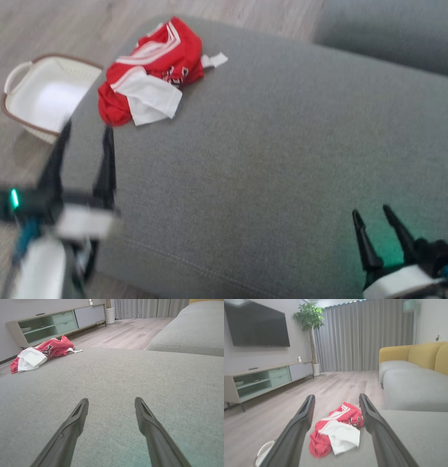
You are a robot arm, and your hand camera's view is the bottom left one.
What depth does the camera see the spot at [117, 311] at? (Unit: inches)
Around 153.1 in.
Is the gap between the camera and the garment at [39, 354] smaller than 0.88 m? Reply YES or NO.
YES.
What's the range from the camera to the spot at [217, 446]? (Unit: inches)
About 4.5 in from the camera.
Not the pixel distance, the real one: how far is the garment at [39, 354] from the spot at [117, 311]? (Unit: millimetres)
My estimate is 4171 mm.
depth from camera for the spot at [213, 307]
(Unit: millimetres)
Depth: 1224 mm.
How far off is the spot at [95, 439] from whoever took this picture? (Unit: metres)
About 0.144 m from the camera.
